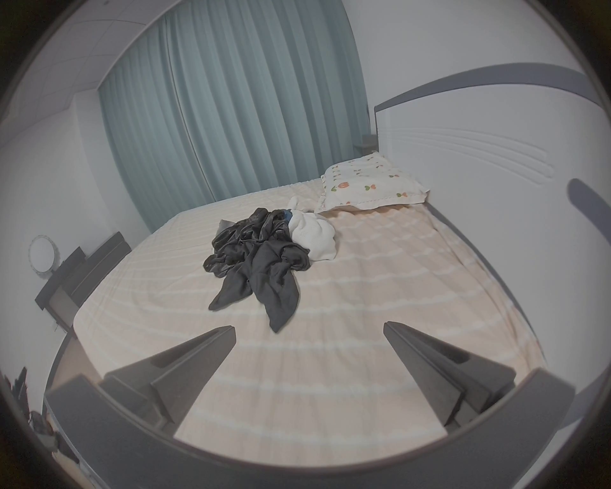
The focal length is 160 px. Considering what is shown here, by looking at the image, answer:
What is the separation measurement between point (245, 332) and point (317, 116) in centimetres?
158.3

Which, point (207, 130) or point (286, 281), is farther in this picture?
point (207, 130)

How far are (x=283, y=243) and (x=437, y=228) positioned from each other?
0.478 meters

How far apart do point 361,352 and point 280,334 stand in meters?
0.161

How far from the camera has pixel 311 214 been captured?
1.652 ft

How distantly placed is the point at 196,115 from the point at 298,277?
6.171 ft

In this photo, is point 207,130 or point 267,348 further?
point 207,130

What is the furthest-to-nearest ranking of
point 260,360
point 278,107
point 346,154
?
point 346,154
point 278,107
point 260,360

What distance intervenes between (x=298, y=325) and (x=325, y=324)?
55mm

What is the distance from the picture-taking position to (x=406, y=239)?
44.3 centimetres

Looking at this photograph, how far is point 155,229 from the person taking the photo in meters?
2.139

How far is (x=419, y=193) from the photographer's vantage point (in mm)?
545

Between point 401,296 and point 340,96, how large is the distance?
1.564 meters

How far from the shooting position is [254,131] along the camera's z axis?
4.229ft

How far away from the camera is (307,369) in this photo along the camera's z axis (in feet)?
0.789

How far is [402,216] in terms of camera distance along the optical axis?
539 mm

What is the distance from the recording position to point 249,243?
19.60 inches

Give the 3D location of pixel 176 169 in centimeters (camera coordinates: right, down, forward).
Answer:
(-151.3, -88.3, 153.2)

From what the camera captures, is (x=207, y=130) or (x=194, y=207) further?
(x=194, y=207)

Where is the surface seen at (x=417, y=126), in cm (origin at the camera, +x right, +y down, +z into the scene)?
(43.3, -45.1, 46.7)

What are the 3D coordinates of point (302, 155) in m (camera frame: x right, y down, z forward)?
(-0.024, -0.817, 1.399)

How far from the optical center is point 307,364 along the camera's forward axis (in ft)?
0.812

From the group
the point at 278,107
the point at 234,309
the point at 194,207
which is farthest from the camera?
the point at 194,207
